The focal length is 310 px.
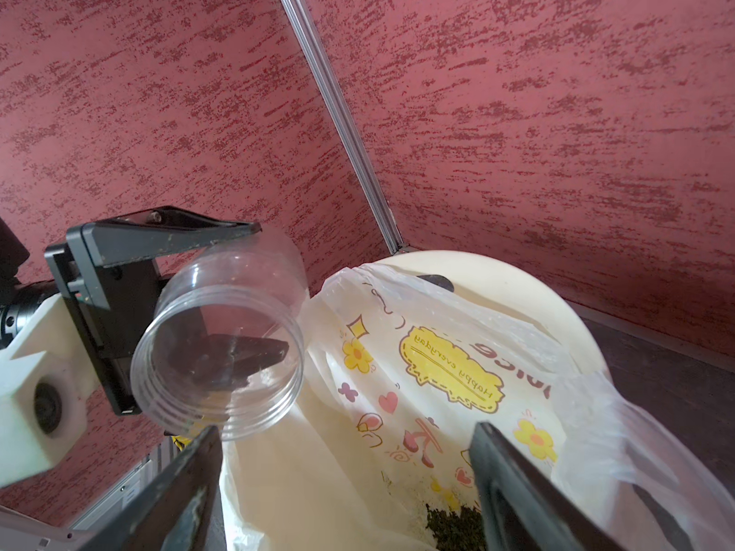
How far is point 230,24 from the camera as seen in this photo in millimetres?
560

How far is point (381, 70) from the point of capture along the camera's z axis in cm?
56.0

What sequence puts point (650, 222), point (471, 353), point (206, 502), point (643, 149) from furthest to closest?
point (650, 222), point (643, 149), point (471, 353), point (206, 502)

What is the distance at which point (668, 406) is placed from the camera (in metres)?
0.41

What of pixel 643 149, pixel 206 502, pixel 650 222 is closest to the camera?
pixel 206 502

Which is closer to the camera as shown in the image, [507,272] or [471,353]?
[507,272]

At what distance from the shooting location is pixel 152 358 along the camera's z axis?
10.9 centimetres

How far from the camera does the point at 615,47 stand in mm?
316

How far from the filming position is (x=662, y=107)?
12.61 inches

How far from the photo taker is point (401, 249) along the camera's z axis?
90.6 cm

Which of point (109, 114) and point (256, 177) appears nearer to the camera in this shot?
point (109, 114)

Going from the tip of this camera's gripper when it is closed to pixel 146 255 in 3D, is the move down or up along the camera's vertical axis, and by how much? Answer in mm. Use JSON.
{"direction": "up", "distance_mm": 59}

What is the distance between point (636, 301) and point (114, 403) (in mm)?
618

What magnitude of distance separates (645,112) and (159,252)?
45.0 centimetres

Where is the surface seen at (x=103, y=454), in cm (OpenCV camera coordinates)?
(-58.2, 36.8, 64.0)

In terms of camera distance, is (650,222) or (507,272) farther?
(650,222)

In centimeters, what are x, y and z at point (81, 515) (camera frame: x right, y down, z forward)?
(-63.1, 49.4, 63.9)

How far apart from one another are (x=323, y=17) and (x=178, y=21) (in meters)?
0.26

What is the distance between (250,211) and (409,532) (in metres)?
0.60

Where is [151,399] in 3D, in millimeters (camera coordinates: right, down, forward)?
(-80, 43, 109)

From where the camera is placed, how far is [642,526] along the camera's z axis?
13.7cm

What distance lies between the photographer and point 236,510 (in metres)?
0.20

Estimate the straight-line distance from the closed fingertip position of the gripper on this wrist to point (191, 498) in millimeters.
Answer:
43

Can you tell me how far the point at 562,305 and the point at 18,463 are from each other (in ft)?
0.88

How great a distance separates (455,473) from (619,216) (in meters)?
0.36

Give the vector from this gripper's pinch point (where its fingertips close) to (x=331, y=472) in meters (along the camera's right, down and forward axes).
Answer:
(-0.028, 0.129, 0.204)

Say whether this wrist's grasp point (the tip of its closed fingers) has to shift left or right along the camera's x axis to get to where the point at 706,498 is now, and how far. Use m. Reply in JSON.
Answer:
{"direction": "right", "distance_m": 0.141}
